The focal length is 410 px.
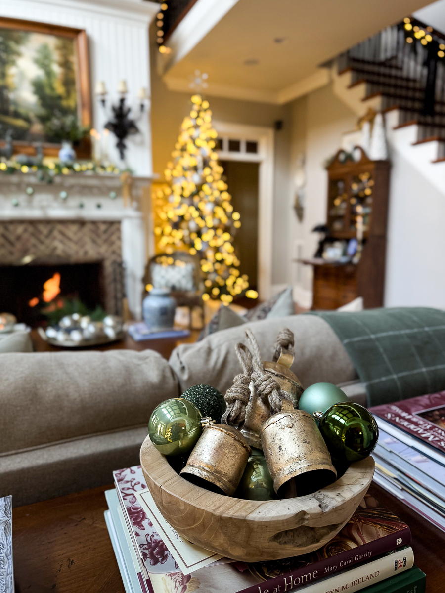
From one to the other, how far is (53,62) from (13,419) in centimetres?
428

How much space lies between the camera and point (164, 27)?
502cm

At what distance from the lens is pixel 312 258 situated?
5285 mm

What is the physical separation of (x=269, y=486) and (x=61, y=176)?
4109 mm

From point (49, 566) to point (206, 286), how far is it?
445cm

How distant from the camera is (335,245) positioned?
4.86m

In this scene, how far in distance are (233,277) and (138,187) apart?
5.10 feet

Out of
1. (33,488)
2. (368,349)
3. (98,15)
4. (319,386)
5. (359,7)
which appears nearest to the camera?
(319,386)

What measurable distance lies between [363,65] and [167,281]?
3.53m

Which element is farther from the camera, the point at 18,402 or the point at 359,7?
the point at 359,7

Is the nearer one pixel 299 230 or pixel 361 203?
pixel 361 203

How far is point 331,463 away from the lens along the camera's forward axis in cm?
42

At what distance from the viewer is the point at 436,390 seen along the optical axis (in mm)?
1058

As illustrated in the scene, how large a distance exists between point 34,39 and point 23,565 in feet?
15.0

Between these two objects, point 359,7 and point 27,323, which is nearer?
point 359,7

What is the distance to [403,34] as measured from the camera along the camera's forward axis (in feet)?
16.3

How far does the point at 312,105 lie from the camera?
5559 mm

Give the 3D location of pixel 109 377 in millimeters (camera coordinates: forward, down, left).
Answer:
(783, 155, 216)

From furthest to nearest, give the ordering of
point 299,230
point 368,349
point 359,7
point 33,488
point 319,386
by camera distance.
point 299,230, point 359,7, point 368,349, point 33,488, point 319,386

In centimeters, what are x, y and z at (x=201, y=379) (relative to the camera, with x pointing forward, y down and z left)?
(86, 17, 4)

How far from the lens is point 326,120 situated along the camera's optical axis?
534 cm

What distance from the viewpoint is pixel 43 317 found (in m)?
4.24

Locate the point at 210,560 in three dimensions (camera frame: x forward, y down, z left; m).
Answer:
(0.46, 0.29, 0.01)
